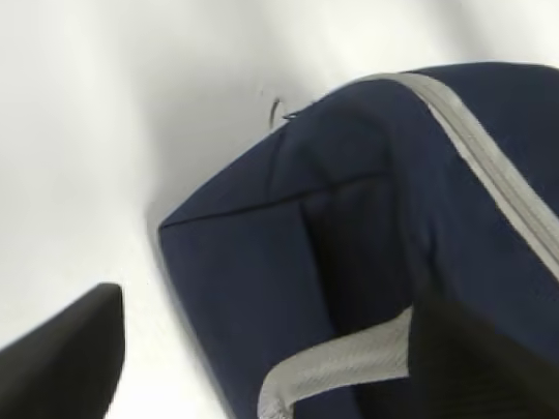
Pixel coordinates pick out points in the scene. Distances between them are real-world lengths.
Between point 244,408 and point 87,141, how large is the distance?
0.185 metres

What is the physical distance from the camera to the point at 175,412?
30.9 cm

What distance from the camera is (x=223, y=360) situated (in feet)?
0.905

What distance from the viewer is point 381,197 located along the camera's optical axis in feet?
0.598

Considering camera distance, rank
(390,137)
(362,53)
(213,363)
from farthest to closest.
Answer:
(362,53), (213,363), (390,137)

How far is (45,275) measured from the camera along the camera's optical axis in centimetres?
29.4

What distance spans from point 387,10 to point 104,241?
305 millimetres

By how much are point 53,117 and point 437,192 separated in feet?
0.799

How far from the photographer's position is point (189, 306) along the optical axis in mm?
291

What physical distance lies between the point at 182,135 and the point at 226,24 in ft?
0.308

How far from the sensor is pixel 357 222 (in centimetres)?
19.0

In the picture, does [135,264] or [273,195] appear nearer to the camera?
[273,195]

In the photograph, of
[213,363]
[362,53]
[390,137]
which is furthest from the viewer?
[362,53]

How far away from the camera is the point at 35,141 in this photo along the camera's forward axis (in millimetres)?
307

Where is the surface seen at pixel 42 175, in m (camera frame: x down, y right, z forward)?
(-0.021, -0.143, 0.304)

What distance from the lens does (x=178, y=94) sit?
1.155 feet

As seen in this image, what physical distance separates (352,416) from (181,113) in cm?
22.9

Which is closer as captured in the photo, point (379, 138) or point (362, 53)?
point (379, 138)

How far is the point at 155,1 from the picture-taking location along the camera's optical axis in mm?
355

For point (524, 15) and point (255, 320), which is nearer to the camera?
point (255, 320)

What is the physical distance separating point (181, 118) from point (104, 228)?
0.307 feet

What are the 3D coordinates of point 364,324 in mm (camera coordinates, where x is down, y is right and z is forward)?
(43, 32, 192)

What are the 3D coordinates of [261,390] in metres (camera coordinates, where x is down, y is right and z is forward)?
(0.086, -0.009, 0.245)
